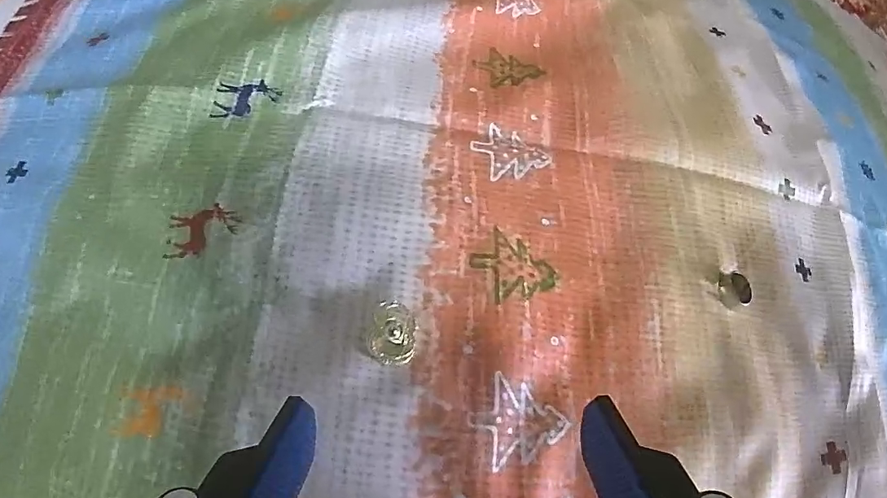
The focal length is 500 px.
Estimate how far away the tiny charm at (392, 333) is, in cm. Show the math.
Actual size ≈ 2.7 cm
Edges: (390, 365), (395, 301)
Size in the image = √((395 - 390)² + (365 - 301)²) = 64 px
Depth = focal length · actual size / size in the image = 500 · 2.7 / 64 = 21.1 cm
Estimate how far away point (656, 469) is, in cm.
8.6
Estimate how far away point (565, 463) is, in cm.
18.6
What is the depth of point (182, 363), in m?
0.176
